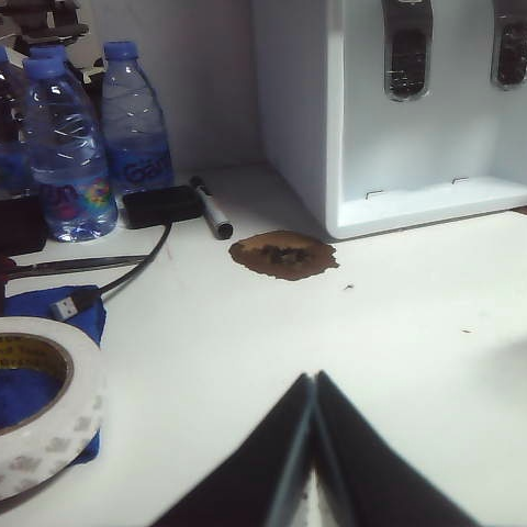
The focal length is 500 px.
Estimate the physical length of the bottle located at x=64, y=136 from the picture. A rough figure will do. 6 inches.
